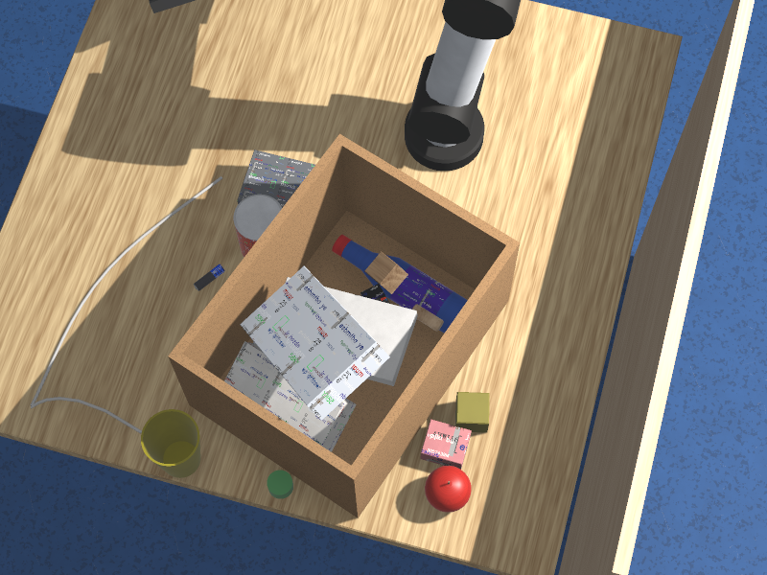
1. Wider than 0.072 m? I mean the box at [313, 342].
yes
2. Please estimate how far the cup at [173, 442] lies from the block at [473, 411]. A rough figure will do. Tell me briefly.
Just about 0.4 m.
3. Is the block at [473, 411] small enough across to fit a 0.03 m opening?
no
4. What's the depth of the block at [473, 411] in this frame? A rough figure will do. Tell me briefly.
That's 2.1 m.
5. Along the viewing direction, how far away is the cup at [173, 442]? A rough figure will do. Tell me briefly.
About 2.1 m from the camera.
